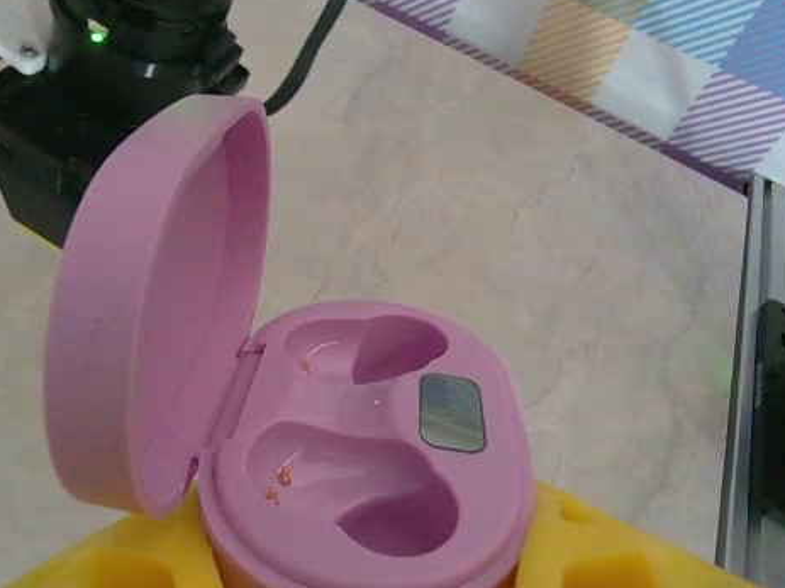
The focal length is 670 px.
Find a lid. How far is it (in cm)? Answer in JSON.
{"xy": [112, 310], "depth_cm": 5.3}
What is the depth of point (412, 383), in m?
0.091
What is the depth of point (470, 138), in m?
0.572
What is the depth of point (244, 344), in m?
0.100
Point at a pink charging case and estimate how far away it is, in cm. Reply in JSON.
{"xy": [350, 436], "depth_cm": 8.2}
